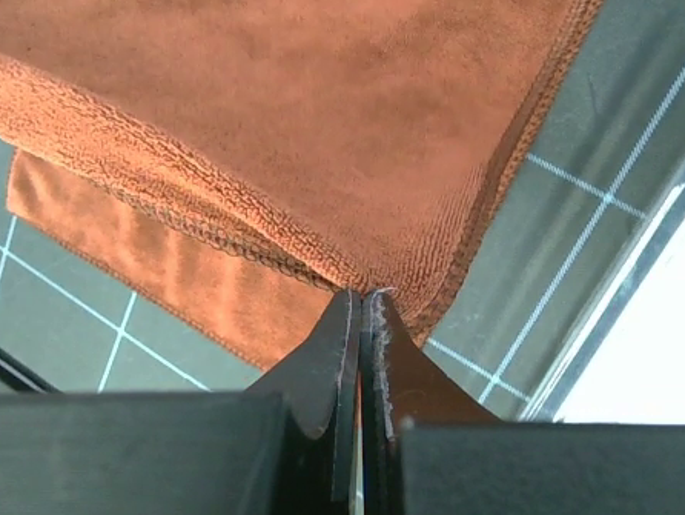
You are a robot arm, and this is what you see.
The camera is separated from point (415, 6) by ten inches.
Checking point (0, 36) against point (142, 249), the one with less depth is point (0, 36).
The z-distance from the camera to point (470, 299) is twelve inches.
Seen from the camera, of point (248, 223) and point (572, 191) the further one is point (572, 191).
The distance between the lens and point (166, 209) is seven inches.
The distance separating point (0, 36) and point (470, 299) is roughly nine inches.
